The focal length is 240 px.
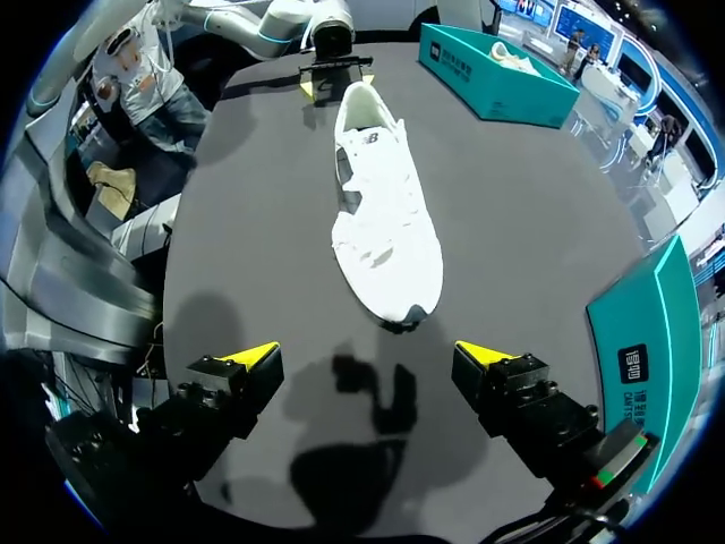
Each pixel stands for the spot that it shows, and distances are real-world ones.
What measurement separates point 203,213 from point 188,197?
7.2 cm

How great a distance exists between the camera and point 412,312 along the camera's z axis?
0.20m

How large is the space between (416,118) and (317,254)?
0.33 meters

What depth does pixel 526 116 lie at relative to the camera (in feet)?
1.27

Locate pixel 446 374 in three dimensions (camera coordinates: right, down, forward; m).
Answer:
(0.085, 0.121, 0.226)

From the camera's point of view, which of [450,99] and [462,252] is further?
[450,99]

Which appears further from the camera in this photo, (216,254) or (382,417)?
(216,254)

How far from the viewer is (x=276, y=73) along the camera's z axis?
1.759 ft

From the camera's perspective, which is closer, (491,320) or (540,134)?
(491,320)

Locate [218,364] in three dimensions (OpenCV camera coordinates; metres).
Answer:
(-0.055, 0.038, 0.070)

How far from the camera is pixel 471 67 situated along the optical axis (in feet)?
1.14

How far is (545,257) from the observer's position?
276 mm

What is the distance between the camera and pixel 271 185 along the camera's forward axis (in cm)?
33.4

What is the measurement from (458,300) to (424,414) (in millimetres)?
132

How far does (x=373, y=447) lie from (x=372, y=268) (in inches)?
7.46

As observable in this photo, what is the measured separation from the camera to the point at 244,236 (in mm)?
299

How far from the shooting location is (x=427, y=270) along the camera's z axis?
0.21m

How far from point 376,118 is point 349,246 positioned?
183 mm

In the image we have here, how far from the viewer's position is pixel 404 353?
0.780 ft

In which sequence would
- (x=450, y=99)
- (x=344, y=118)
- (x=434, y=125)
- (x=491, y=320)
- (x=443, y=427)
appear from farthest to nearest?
1. (x=450, y=99)
2. (x=434, y=125)
3. (x=344, y=118)
4. (x=491, y=320)
5. (x=443, y=427)

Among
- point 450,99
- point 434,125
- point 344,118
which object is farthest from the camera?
point 450,99

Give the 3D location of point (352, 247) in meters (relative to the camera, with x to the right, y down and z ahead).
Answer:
(-0.014, -0.013, 0.231)

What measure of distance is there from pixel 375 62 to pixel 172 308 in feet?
2.53
